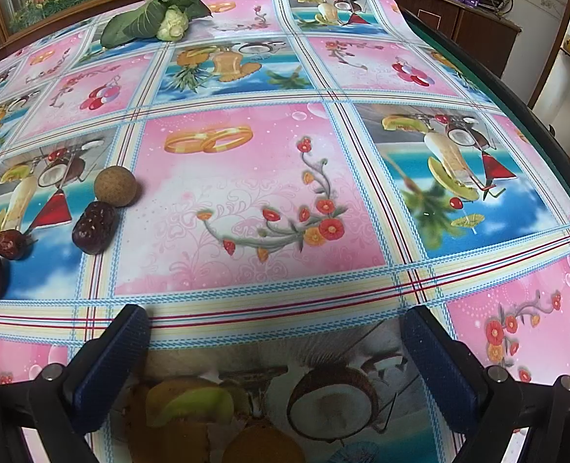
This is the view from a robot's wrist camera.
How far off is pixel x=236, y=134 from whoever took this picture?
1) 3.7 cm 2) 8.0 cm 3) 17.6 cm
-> 3
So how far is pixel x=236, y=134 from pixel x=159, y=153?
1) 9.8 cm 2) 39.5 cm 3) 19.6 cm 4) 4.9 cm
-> 4
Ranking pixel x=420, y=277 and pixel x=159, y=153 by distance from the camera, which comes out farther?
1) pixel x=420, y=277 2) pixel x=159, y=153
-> 2
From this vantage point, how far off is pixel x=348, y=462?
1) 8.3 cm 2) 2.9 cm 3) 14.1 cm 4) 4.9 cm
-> 1
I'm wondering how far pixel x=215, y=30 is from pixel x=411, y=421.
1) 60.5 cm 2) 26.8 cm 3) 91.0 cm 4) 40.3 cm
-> 4
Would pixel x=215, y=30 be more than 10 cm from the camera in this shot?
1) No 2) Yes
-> 2
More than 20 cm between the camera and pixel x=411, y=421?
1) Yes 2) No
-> 2
